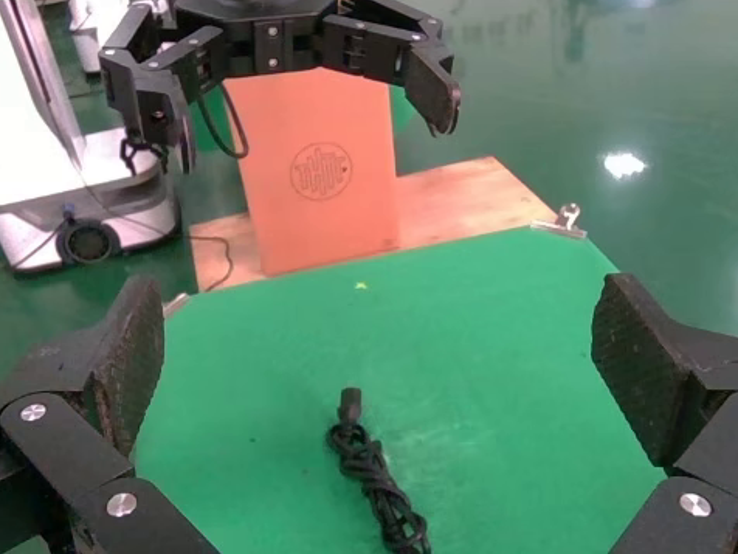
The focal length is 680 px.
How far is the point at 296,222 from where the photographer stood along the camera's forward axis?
31.51 inches

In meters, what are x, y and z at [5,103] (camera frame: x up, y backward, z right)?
(0.204, -0.769, -0.428)

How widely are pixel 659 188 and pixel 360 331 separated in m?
0.458

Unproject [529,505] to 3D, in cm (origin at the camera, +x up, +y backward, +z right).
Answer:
(-19.1, -57.8, 13.4)

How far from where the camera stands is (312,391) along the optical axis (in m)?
0.684

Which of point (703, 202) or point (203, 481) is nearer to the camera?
point (203, 481)

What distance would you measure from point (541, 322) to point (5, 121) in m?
0.667

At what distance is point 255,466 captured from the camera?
2.002 feet

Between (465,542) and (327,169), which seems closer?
(465,542)

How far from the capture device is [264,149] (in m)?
0.736

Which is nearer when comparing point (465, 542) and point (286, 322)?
point (465, 542)

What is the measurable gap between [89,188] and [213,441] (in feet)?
1.265

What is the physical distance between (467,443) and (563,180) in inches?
17.83

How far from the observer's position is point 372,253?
86.0cm

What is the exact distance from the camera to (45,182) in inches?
32.23

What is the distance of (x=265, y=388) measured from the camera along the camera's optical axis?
68.7 cm

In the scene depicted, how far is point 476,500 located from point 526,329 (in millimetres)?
234

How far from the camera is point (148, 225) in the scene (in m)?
0.878

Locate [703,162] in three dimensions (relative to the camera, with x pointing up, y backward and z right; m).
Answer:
(0.160, -0.953, 0.462)

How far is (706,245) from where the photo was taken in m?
0.808

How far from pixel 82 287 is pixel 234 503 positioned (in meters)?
0.411
